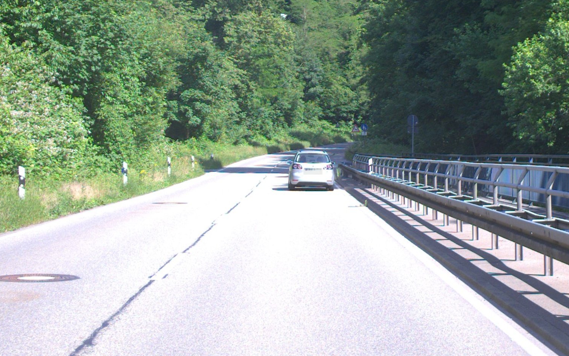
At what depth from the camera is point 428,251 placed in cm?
1968

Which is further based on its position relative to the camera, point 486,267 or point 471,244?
point 471,244

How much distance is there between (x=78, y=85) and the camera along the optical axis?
43.4 meters

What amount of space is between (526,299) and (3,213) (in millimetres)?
13630

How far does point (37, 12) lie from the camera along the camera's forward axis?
42.3 meters

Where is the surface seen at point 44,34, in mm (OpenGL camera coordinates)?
(-7966, 4731, -43308)

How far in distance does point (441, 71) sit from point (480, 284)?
5986cm

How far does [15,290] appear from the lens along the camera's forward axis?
14438mm

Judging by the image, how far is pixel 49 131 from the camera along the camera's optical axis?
35598mm

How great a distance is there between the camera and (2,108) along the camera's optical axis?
3318 centimetres

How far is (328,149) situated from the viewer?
162 ft

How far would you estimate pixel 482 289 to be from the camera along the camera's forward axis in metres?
14.4

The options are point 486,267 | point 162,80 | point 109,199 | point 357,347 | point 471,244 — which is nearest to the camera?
point 357,347

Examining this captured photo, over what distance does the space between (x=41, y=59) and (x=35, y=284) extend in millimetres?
24090

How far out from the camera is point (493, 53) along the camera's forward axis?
58414 millimetres

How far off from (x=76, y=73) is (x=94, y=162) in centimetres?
556

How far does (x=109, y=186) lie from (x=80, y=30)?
716cm

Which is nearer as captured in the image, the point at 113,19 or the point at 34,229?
the point at 34,229

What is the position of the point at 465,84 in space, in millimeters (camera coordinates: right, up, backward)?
(10213, 5253, -73008)

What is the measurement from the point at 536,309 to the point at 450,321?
90 cm

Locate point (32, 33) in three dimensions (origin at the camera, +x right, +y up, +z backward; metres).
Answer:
(-8.22, 4.67, -42.60)

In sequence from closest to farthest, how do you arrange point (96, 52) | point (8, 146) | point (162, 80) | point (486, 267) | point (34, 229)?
point (486, 267) → point (34, 229) → point (8, 146) → point (96, 52) → point (162, 80)

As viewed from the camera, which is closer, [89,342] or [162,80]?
[89,342]
